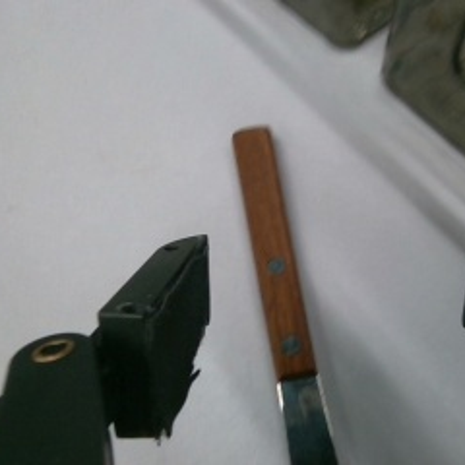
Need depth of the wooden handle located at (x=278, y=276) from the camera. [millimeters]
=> 146 mm.
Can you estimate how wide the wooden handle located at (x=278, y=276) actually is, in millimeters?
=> 13 mm.
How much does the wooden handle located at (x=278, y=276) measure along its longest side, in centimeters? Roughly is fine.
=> 10 cm.
